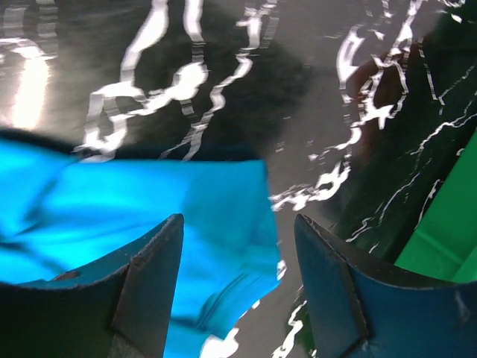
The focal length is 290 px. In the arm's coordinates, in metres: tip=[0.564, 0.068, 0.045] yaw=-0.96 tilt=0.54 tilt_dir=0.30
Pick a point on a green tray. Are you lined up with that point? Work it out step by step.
Green tray: pixel (441, 247)
Going straight down, the gripper lands at: (232, 204)
Offset right in the image ≈ 0.128 m
Offset up in the image ≈ -0.032 m
Image right, in the arm's axes = (cos(yaw), sin(yaw)) = (cos(-0.96), sin(-0.96)) = (0.574, -0.819)
Image up, in the arm's axes = (-sin(yaw), cos(yaw)) = (0.819, 0.574)
Move = offset right × image right + offset up × image up = 0.128 × (0.574, -0.819) + (-0.032) × (0.819, 0.574) = (0.047, -0.123) m
Goal = tip + move = (0.564, 0.068) + (0.047, -0.123) = (0.611, -0.055) m
Length of the move = √(0.047² + (-0.123)²) = 0.132 m
Lined up (within 0.02 m)? 0.132 ≥ 0.02, so no
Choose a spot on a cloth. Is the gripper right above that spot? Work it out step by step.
Cloth: pixel (70, 210)
Going straight down, the gripper lands at: (232, 204)
Offset right in the image ≈ -0.084 m
Offset up in the image ≈ 0.005 m (measured in the arm's xy plane; from this camera angle, the point appears below the landing spot)
Image right, in the arm's axes = (cos(yaw), sin(yaw)) = (cos(-0.96), sin(-0.96)) = (0.574, -0.819)
Image up, in the arm's axes = (-sin(yaw), cos(yaw)) = (0.819, 0.574)
Move = offset right × image right + offset up × image up = -0.084 × (0.574, -0.819) + 0.005 × (0.819, 0.574) = (-0.044, 0.072) m
Goal = tip + move = (0.564, 0.068) + (-0.044, 0.072) = (0.520, 0.140) m
Length of the move = √((-0.044)² + 0.072²) = 0.084 m
Lined up (within 0.02 m)? 0.084 ≥ 0.02, so no
